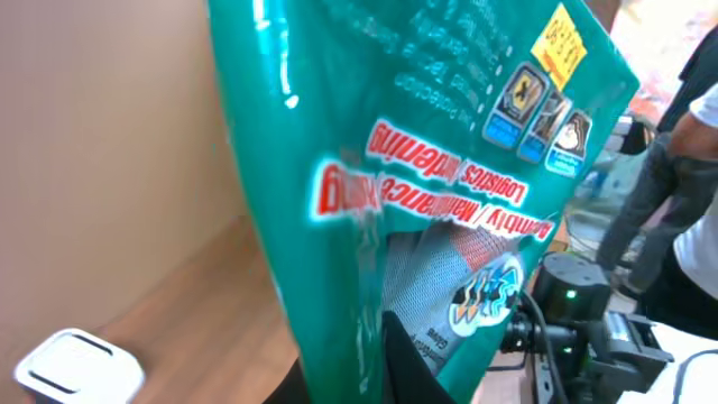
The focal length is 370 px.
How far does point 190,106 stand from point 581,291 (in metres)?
0.739

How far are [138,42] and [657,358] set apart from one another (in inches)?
32.96

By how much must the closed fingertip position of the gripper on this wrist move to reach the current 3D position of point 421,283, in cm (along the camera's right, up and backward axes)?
(2.3, 0.5, -3.6)

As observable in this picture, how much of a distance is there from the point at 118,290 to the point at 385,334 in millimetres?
748

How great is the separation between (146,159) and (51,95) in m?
0.185

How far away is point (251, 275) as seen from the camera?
79.3cm

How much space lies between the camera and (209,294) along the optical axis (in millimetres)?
737

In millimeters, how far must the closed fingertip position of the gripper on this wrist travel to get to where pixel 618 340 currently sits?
431

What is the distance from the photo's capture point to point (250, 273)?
79.7 centimetres

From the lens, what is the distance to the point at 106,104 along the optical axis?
0.569m

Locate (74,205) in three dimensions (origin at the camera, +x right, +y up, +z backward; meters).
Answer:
(-0.439, -0.005, -0.555)

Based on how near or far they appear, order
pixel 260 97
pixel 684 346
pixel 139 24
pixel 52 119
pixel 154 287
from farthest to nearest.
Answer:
1. pixel 154 287
2. pixel 139 24
3. pixel 52 119
4. pixel 684 346
5. pixel 260 97

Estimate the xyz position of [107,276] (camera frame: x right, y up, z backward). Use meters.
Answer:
(-0.444, -0.130, -0.634)

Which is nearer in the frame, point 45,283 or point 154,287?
point 45,283

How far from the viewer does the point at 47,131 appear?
49.9 cm

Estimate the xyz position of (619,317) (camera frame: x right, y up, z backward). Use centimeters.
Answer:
(30.6, -13.4, -42.3)

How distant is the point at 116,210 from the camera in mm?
623

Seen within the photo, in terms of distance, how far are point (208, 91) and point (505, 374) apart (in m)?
0.790

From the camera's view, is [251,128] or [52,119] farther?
[52,119]

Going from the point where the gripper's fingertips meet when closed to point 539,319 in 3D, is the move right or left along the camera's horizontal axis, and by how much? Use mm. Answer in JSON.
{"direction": "right", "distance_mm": 204}

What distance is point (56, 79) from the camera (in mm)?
497

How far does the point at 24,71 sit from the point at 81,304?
0.366 meters

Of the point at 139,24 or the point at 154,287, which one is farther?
the point at 154,287

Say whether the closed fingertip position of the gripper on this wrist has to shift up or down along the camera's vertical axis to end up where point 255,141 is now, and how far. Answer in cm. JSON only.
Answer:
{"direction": "up", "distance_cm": 4.2}

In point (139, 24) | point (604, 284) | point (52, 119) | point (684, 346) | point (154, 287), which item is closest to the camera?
point (604, 284)

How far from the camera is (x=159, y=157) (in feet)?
2.272

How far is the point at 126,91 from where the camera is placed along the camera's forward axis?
59.7 cm
